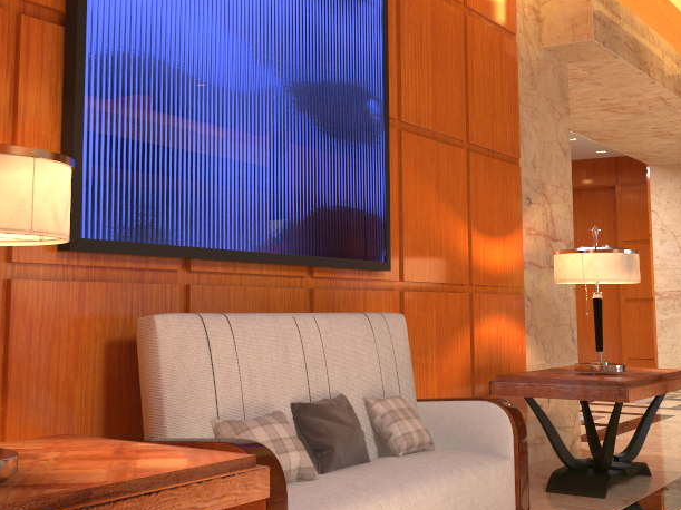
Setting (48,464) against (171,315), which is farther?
(171,315)

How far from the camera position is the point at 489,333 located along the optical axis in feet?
18.8

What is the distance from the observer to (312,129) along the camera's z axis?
414 centimetres

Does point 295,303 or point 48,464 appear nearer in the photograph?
point 48,464

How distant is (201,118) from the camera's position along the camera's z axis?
11.5ft

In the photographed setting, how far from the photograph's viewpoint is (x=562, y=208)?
698 centimetres

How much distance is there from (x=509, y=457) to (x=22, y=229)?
2686 millimetres

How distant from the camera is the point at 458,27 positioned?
5544mm

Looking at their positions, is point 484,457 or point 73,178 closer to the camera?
point 73,178

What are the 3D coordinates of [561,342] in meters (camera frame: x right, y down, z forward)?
(1.49, 0.58, 6.84)

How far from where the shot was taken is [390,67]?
4851 millimetres

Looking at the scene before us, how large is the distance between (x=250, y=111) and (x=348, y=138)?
2.38ft

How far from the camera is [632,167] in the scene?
1391 centimetres

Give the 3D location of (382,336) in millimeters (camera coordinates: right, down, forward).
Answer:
(172, 335, 4124)

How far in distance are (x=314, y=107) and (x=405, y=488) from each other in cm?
164

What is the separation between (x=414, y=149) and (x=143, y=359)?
237 centimetres

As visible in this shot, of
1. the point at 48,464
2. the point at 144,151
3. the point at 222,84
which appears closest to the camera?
the point at 48,464

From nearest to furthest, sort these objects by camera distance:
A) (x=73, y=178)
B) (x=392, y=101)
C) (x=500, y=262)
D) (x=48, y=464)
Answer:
(x=48, y=464)
(x=73, y=178)
(x=392, y=101)
(x=500, y=262)

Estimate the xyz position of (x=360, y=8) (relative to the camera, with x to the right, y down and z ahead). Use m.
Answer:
(0.09, -1.14, 4.52)

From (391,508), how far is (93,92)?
1.63m

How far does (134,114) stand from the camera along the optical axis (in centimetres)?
323

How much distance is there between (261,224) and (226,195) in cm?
23

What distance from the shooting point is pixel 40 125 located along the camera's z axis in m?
2.95
